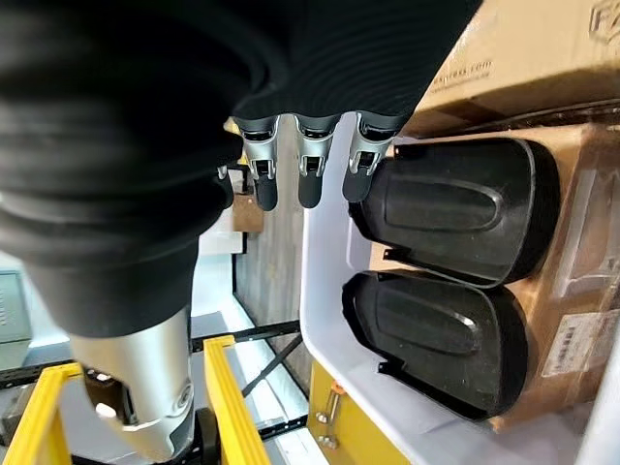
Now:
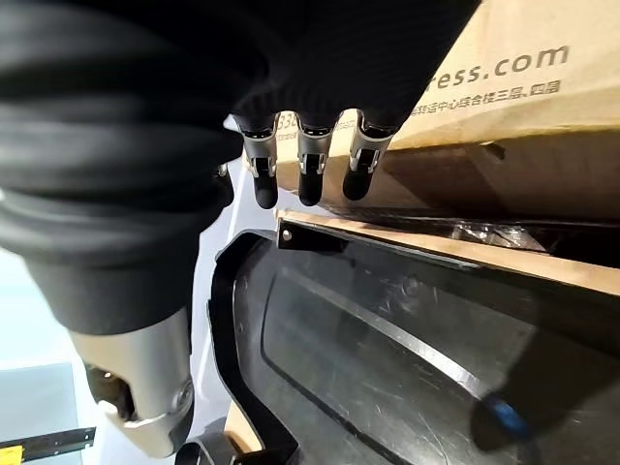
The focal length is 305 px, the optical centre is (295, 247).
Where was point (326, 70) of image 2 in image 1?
on the gripper
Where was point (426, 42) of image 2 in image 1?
on the gripper
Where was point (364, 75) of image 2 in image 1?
on the gripper
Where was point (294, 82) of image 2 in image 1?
on the gripper
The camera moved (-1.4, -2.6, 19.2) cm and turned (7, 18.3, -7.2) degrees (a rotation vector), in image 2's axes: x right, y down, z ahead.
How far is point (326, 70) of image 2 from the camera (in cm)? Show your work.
Same point in image 1: it moves with the camera, so can't triangulate
Depth ≈ 6.7 cm
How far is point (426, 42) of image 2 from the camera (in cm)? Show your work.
Same point in image 1: it moves with the camera, so can't triangulate
Depth ≈ 6.1 cm
